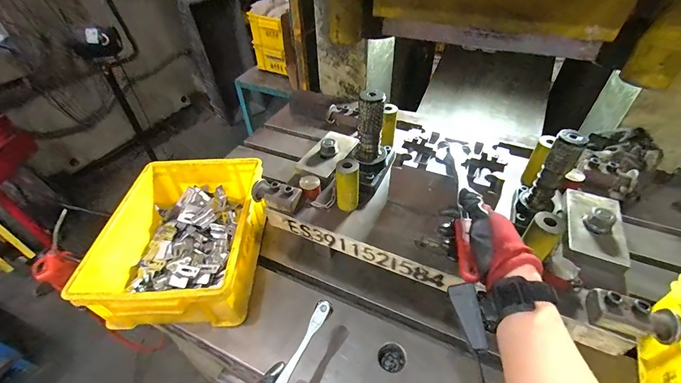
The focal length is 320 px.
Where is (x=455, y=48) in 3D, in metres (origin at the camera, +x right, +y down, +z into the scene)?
(0.450, -0.560, 1.246)

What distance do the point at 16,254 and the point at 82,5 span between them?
2154mm

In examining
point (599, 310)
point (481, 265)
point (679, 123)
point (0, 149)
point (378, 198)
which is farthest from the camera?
point (0, 149)

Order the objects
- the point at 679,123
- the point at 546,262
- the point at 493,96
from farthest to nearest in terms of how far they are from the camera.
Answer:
the point at 493,96, the point at 679,123, the point at 546,262

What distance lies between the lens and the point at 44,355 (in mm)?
1372

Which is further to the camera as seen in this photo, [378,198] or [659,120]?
[659,120]

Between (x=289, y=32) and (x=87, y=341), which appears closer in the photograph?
(x=289, y=32)

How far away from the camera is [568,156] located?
0.47 m

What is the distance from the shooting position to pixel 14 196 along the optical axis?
5.818 ft

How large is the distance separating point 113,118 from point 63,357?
5.263ft

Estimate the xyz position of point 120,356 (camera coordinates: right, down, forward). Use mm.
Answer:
(-1014, 760, 1467)

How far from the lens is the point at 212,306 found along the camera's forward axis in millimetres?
570

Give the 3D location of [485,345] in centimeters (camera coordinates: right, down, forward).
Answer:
(14.9, 15.8, 32.6)

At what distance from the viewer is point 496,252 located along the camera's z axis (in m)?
0.35

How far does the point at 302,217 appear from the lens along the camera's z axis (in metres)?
0.59

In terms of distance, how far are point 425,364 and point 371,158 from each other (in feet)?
1.24

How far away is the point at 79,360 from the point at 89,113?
5.128 ft

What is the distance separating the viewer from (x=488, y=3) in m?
0.32

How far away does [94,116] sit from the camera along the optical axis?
2.20m

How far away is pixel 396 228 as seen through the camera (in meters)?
0.57

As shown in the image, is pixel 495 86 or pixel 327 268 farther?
pixel 495 86

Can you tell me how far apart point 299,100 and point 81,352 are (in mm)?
1492

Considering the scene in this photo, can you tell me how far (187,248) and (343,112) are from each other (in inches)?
18.84
